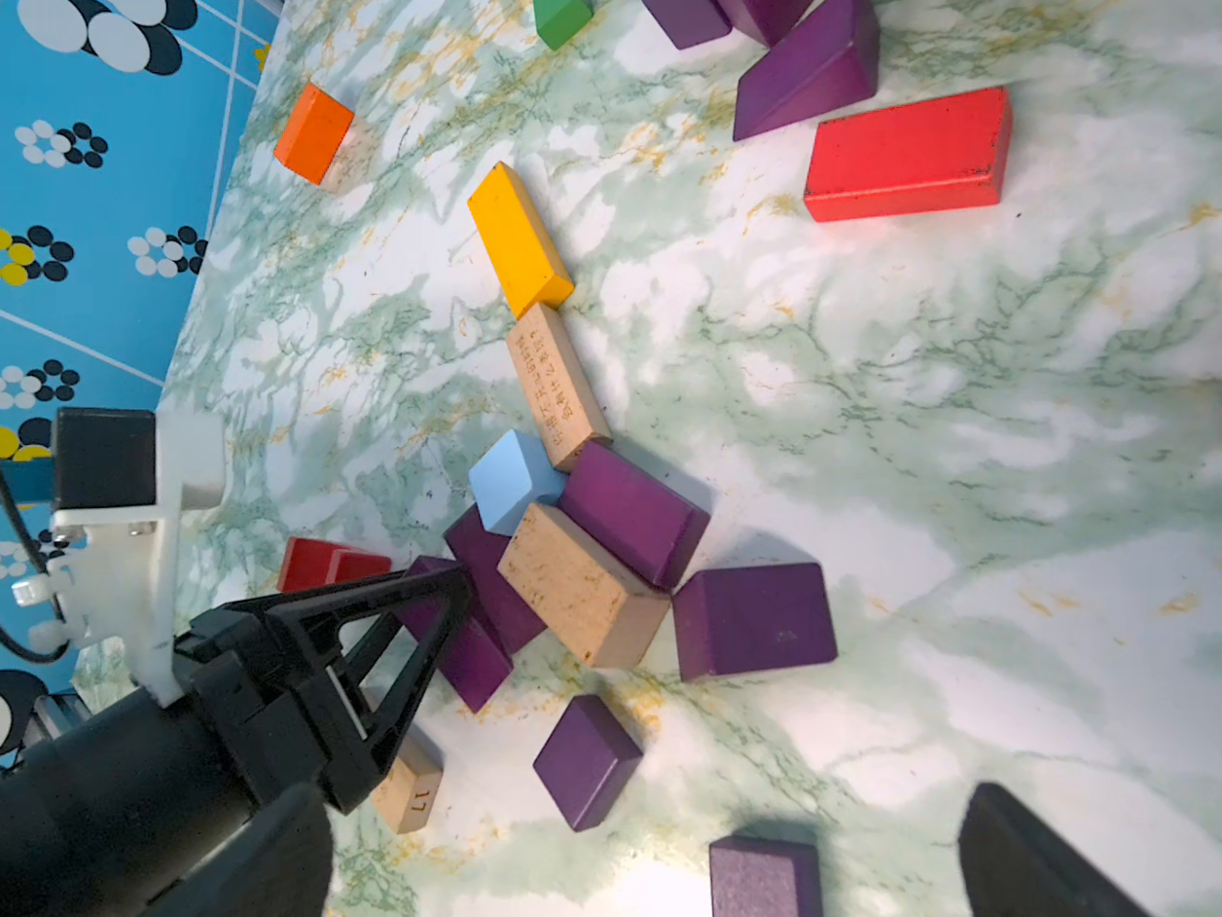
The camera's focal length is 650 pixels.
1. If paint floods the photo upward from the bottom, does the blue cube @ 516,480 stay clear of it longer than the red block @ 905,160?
no
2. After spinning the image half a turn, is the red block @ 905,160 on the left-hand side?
yes
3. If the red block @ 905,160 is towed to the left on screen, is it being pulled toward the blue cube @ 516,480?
yes
